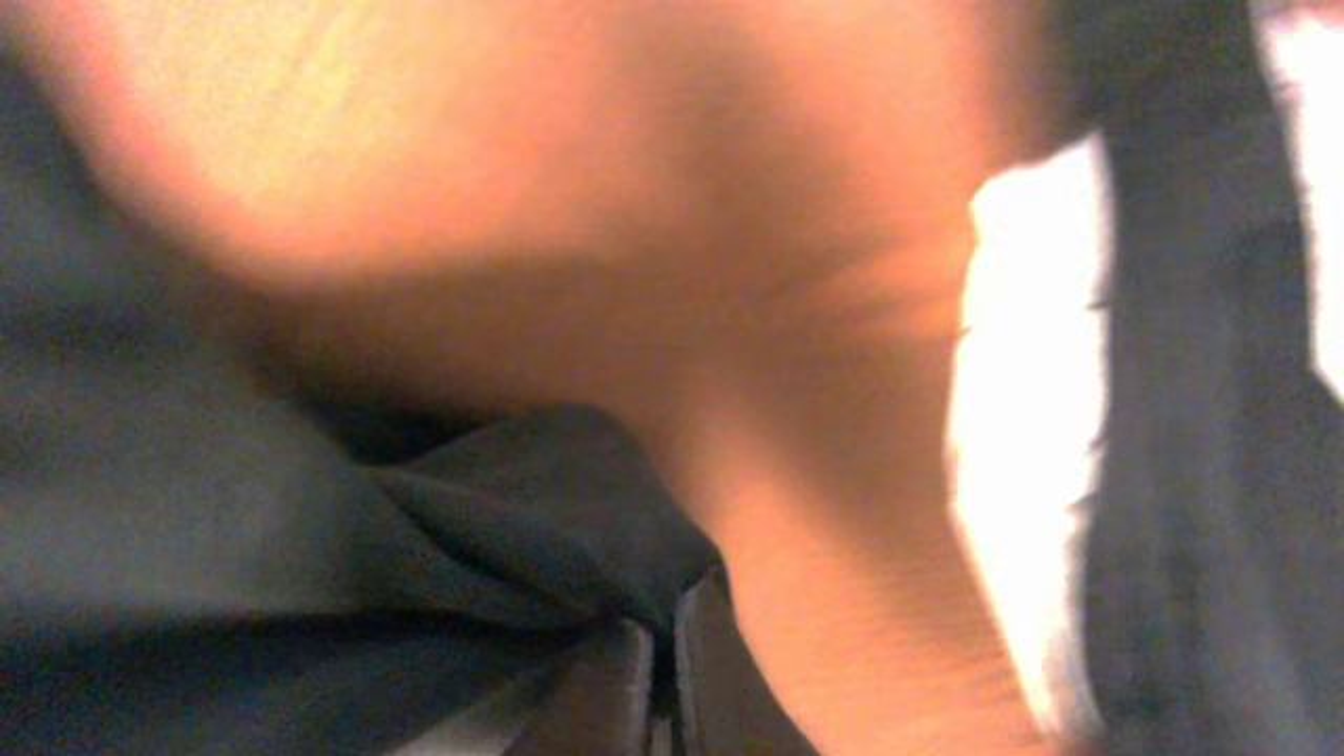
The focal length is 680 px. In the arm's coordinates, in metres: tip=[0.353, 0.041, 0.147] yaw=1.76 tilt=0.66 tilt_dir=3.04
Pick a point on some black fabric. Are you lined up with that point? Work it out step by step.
Black fabric: at (1214, 544)
Where the gripper would land if it went straight down: (572, 554)
Error right in the picture ≈ 0.258 m
Error up in the picture ≈ 0.003 m
Picture right, in the arm's axes = (cos(yaw), sin(yaw)) = (cos(1.76), sin(1.76)) = (-0.188, 0.982)
Picture up, in the arm's axes = (-sin(yaw), cos(yaw)) = (-0.982, -0.188)
Move = error right · picture right + error up · picture up = 0.258 · (-0.188, 0.982) + 0.003 · (-0.982, -0.188) = (-0.051, 0.253) m
New position = tip + move = (0.353, 0.041) + (-0.051, 0.253) = (0.302, 0.294) m
Length of the move = √((-0.051)² + 0.253²) = 0.258 m
Lined up (within 0.02 m)? 0.258 ≥ 0.02, so no
